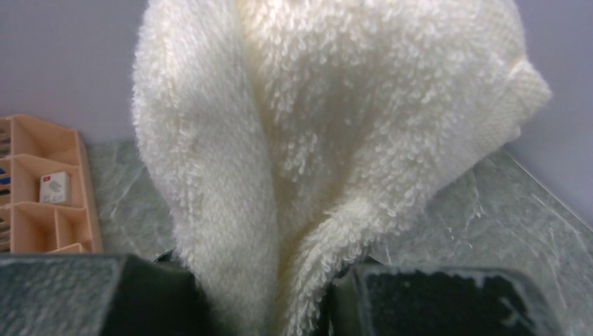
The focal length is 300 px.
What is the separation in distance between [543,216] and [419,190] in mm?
681

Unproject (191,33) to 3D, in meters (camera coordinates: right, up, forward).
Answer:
(-0.021, 0.028, 0.061)

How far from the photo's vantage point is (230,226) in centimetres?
6.5

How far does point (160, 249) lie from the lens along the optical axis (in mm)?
436

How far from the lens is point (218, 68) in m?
0.061

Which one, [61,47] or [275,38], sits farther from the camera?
[61,47]

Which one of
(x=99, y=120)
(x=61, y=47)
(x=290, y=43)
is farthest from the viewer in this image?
(x=99, y=120)

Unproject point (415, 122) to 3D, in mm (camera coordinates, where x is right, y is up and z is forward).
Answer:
(27, 11, 67)

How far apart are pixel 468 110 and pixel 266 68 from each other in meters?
0.047

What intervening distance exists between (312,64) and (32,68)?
0.517 m

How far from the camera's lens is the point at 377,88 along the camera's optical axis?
0.066 metres

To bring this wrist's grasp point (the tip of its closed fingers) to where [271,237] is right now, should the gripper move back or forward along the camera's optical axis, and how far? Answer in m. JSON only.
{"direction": "back", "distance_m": 0.081}

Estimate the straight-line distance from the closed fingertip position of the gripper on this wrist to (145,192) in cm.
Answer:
41.6

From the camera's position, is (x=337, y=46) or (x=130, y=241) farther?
(x=130, y=241)

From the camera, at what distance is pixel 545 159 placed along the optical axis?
65.8 centimetres

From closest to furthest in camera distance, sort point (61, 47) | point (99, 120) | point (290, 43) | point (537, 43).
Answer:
point (290, 43), point (61, 47), point (99, 120), point (537, 43)

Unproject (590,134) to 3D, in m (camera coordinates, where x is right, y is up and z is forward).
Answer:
(0.572, 0.068, 0.580)

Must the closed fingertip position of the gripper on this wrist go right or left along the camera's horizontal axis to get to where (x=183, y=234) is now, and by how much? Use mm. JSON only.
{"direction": "left", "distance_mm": 18}

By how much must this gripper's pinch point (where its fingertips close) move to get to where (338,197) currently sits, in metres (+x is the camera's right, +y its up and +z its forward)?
(0.016, 0.011, -0.077)

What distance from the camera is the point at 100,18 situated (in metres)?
0.401

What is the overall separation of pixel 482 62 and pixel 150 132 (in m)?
0.074

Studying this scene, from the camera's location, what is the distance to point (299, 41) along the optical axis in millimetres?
62

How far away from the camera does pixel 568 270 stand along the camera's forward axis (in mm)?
509

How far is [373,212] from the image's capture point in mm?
69

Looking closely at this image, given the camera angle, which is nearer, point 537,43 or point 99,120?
point 99,120

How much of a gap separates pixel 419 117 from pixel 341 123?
17mm

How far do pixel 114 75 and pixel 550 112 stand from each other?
83.4 cm
